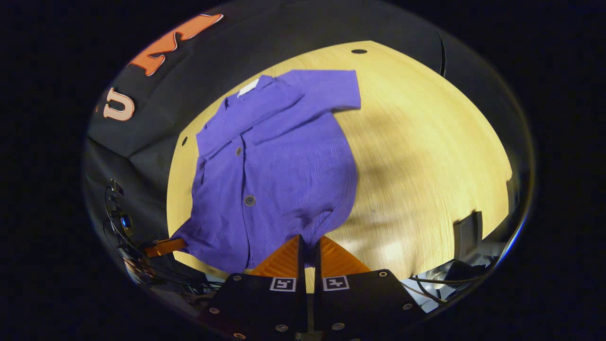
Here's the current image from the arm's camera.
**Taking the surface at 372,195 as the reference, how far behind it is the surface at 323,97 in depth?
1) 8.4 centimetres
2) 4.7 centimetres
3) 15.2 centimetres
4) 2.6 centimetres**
1

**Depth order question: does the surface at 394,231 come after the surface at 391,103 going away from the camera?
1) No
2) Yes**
1

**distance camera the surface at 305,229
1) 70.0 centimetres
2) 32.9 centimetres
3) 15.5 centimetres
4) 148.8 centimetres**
3

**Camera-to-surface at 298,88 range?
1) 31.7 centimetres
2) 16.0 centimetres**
1

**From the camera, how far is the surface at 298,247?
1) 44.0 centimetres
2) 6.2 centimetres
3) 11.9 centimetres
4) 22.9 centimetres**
3

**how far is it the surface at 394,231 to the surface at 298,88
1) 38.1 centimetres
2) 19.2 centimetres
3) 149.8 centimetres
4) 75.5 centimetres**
1

